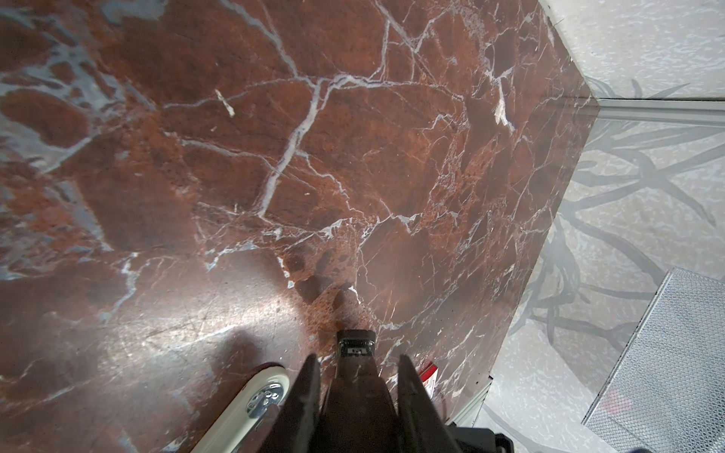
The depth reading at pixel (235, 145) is 0.131 meters.
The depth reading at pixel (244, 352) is 0.177 meters.
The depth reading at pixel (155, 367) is 0.142 meters.
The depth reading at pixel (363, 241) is 0.215 meters.
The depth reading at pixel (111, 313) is 0.121 meters.
